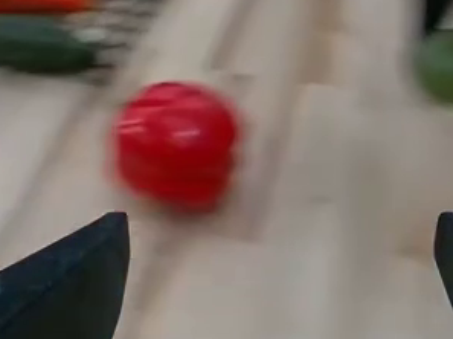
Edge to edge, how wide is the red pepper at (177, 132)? 8 centimeters
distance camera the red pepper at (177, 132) 30 centimeters
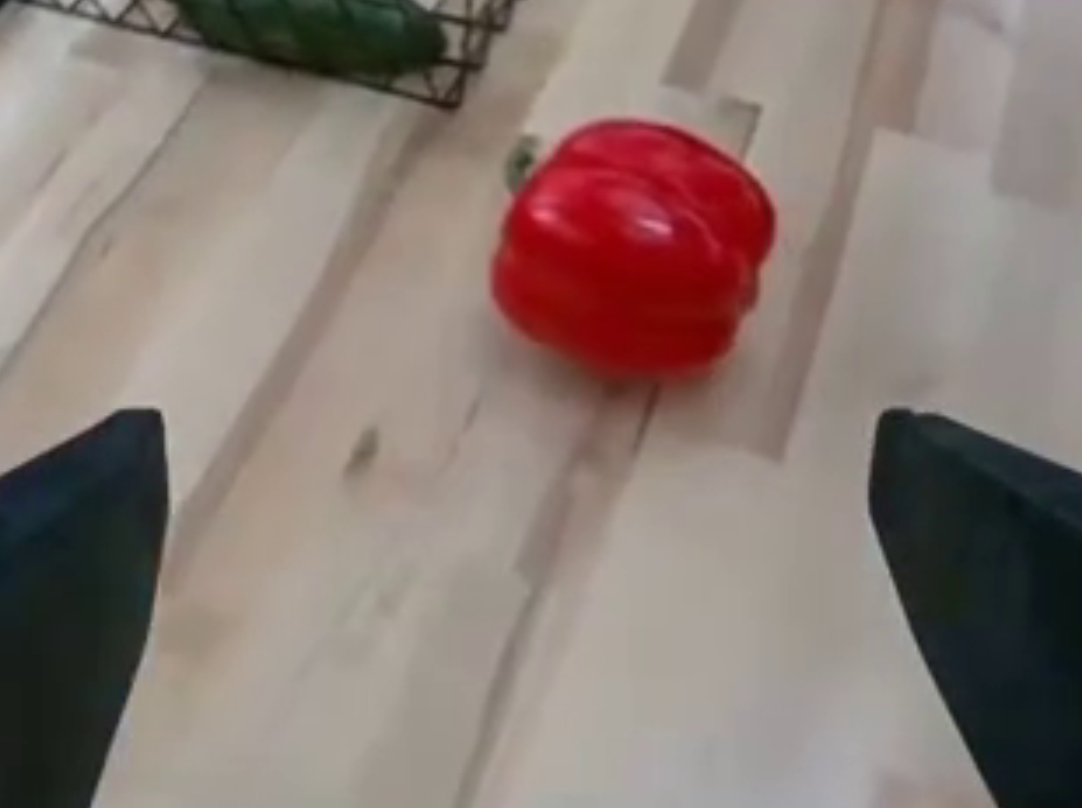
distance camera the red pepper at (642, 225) 34 centimeters
